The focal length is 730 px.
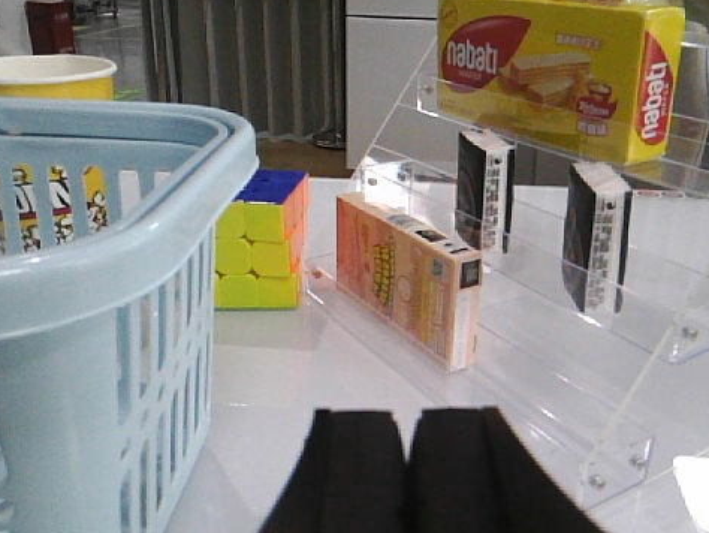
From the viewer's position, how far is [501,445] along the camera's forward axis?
10.2 centimetres

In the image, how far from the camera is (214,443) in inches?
17.16

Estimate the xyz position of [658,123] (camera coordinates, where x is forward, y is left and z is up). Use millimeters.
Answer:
(446, -187, 88)

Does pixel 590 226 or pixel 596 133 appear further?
pixel 596 133

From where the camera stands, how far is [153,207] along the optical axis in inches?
9.91

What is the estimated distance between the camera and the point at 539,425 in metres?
0.450

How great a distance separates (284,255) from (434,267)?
0.444 ft

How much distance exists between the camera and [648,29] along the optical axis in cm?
41.4

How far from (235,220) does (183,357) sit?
220mm

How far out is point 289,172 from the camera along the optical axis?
2.040ft

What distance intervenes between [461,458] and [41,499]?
7.87 inches

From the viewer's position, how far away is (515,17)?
0.495m

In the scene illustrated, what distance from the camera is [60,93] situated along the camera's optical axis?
53.5cm

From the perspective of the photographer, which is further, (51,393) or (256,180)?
(256,180)

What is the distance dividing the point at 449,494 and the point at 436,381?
406 mm

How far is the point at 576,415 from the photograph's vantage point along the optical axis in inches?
18.12

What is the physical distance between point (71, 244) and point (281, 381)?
29.8 cm

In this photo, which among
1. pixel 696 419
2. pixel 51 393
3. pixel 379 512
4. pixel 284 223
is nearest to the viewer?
pixel 379 512

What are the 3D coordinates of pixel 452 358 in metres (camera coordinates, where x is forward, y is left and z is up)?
(0.490, -0.066, -0.062)

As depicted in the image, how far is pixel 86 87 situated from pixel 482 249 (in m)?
0.307

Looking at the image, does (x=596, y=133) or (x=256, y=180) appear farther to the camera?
(x=256, y=180)

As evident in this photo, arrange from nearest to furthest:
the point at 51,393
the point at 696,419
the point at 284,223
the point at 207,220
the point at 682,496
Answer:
the point at 51,393 < the point at 207,220 < the point at 682,496 < the point at 696,419 < the point at 284,223

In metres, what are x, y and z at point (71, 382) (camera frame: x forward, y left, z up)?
(0.236, 0.088, -0.036)
